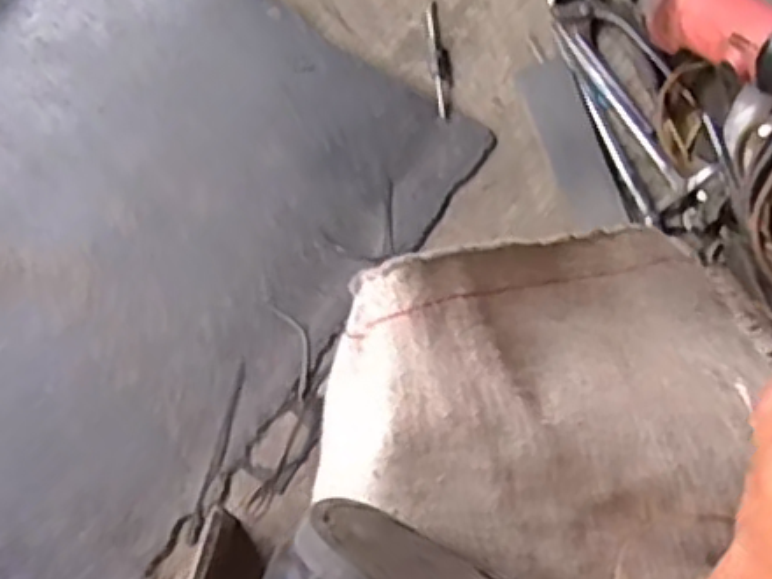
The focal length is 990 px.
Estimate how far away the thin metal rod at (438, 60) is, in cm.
86.5
